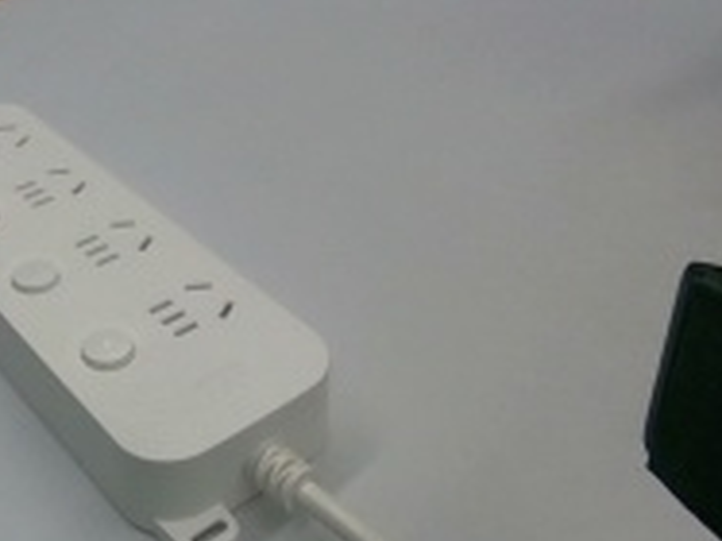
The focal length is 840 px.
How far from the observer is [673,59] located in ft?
1.587

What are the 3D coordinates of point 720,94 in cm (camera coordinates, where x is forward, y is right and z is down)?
(45.5, 17.2, -8.5)

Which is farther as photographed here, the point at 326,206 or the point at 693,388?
the point at 326,206

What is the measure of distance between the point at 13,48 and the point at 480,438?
0.353 metres

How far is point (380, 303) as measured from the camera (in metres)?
0.303

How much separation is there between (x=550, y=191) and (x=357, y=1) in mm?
225

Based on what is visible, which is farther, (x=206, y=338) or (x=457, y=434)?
(x=457, y=434)

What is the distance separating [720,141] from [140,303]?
0.290 metres

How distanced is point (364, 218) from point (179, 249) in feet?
0.326

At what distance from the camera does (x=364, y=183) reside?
0.367 metres

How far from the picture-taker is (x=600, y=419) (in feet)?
0.877

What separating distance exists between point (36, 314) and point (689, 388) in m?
0.193

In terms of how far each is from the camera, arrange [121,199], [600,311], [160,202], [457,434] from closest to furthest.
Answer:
[457,434] < [121,199] < [600,311] < [160,202]

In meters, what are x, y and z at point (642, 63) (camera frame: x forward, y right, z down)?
(0.479, 0.143, -0.106)

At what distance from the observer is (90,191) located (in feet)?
0.951

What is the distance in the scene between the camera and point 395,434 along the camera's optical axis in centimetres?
25.4

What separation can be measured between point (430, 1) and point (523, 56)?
8.9 cm

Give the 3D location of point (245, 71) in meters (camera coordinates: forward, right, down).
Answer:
(0.448, -0.062, -0.105)

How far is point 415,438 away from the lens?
254 mm

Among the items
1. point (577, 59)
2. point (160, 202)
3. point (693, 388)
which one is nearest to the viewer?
point (693, 388)

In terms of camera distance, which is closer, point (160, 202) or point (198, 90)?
point (160, 202)

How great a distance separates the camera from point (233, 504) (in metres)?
0.221

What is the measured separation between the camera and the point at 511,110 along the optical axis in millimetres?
429
